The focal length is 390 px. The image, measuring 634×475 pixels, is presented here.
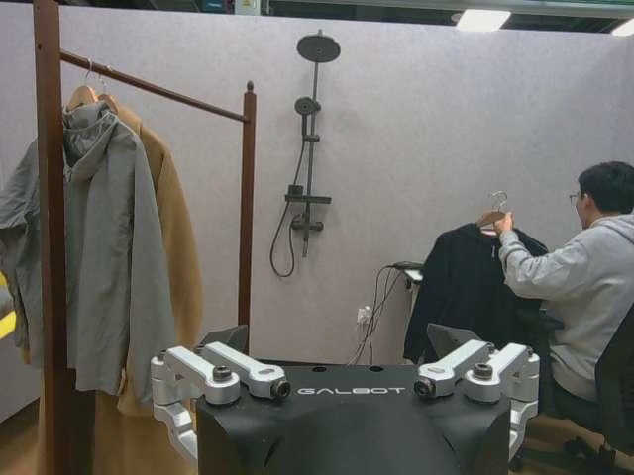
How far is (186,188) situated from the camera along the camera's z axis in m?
2.384

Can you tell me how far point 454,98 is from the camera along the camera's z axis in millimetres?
2345

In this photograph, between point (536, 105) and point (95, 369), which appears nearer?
point (95, 369)

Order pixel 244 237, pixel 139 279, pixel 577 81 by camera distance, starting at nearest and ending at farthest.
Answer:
pixel 139 279 → pixel 244 237 → pixel 577 81

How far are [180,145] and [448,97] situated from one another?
5.429ft

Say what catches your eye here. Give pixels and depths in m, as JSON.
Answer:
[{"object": "garment", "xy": [461, 291], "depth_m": 1.655}]

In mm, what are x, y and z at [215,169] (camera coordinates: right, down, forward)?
(-640, -457, 2416)

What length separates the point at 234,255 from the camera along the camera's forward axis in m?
2.439

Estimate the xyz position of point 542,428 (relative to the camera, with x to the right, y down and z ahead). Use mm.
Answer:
(1141, 949, 1985)

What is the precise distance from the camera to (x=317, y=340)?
2511 millimetres

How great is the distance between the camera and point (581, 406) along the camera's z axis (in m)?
1.341

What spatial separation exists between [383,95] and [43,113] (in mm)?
1904

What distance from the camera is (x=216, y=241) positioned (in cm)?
246.0

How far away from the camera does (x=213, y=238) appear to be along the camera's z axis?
2459mm

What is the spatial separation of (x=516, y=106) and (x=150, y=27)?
7.417 ft

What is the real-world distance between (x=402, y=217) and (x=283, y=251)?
0.769 metres

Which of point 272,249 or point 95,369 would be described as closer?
point 95,369

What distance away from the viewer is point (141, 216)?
868mm
